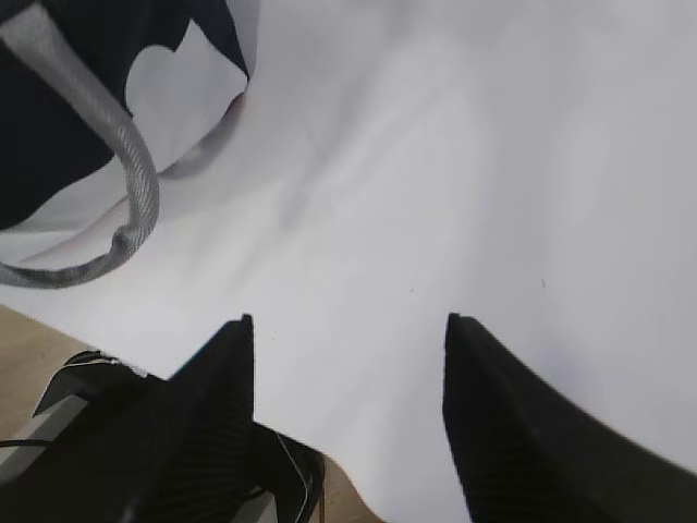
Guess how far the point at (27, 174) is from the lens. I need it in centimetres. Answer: Roughly 26.5 centimetres from the viewpoint.
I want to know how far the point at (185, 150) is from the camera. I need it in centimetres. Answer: 37.3 centimetres.
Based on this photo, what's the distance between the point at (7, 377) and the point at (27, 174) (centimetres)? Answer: Close to 119.4 centimetres.
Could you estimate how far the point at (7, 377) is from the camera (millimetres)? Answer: It's about 1224 millimetres away.
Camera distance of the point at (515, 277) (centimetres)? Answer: I'd say 39.1 centimetres.
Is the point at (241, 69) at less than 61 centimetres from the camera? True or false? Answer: True
